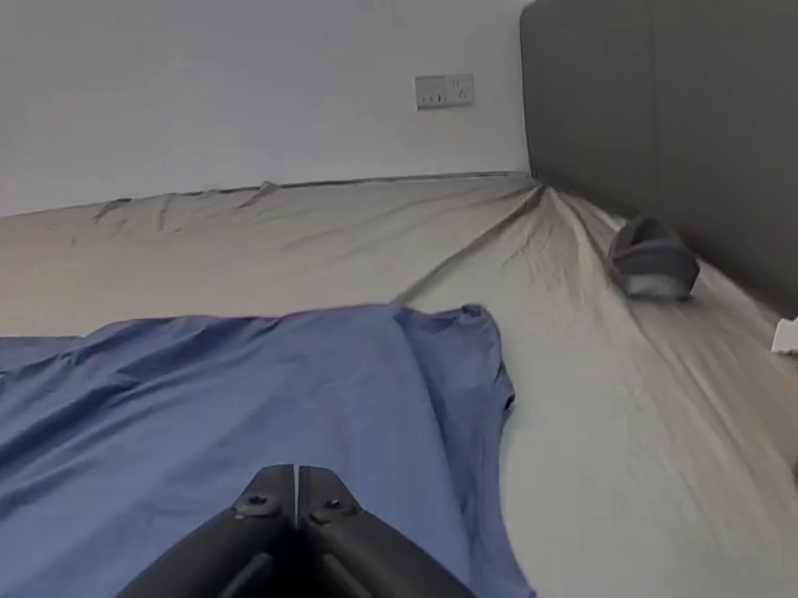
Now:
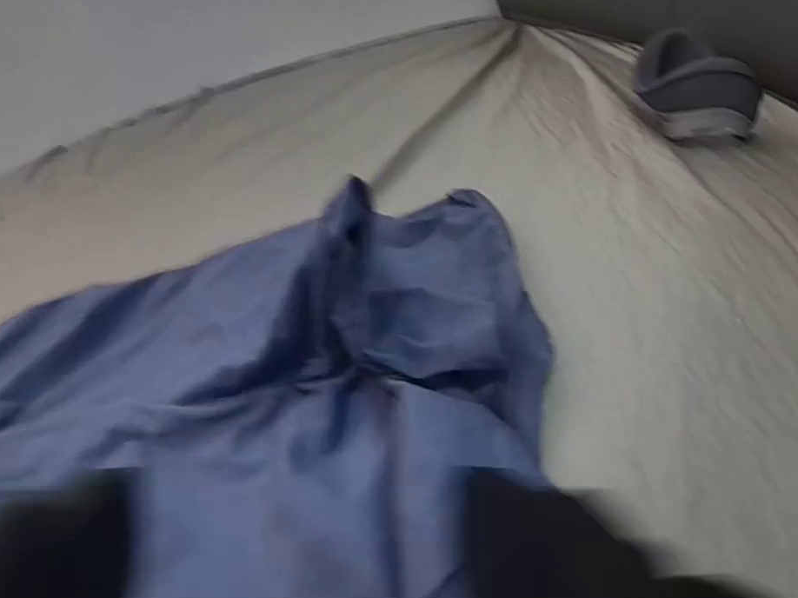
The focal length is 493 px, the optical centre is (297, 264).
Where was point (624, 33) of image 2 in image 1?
[621, 207]
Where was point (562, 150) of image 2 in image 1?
[548, 290]
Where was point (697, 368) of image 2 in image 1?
[600, 421]
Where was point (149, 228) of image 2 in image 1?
[229, 285]
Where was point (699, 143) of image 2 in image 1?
[646, 299]
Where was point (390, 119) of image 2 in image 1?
[427, 246]
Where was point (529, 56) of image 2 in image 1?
[543, 214]
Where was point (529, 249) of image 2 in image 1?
[510, 347]
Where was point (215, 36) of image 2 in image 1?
[287, 140]
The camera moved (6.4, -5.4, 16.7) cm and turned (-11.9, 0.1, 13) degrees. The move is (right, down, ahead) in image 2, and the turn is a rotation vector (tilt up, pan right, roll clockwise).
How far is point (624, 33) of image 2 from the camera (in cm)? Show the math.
Same point in image 1: (621, 207)
Lens distortion: too large to triangulate
Depth by eye ≈ 58.6 cm
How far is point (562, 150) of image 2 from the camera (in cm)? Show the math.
Same point in image 1: (548, 290)
Lens distortion: too large to triangulate
Depth by eye ≈ 40.2 cm
